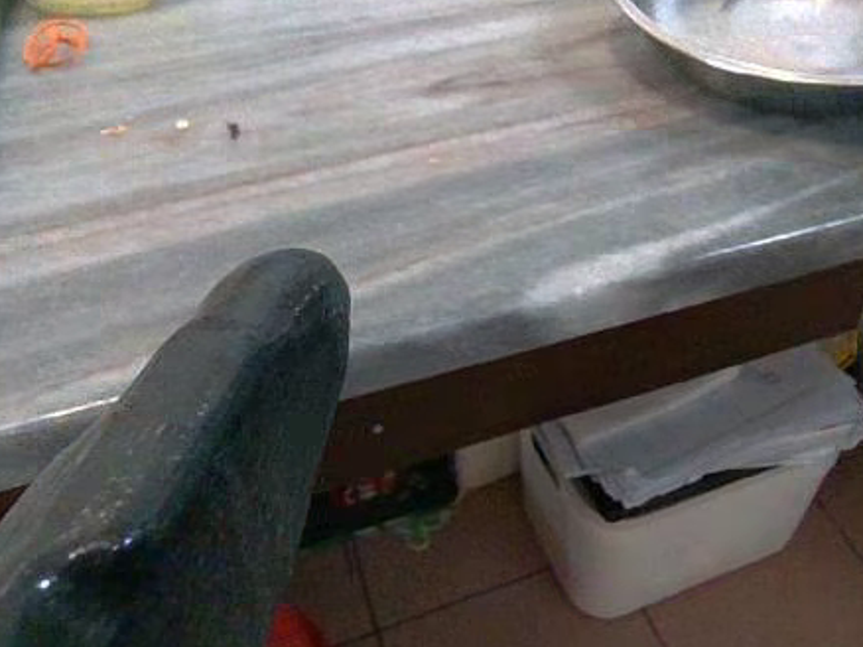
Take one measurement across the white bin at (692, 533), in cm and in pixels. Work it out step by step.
Actual span ≈ 29.6 cm
Endpoints: (532, 522), (786, 540)
Span in the image = sqrt((786 - 532)^2 + (540 - 522)^2) = 255 px
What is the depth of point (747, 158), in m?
0.25
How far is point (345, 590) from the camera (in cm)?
89.2
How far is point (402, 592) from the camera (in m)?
0.90
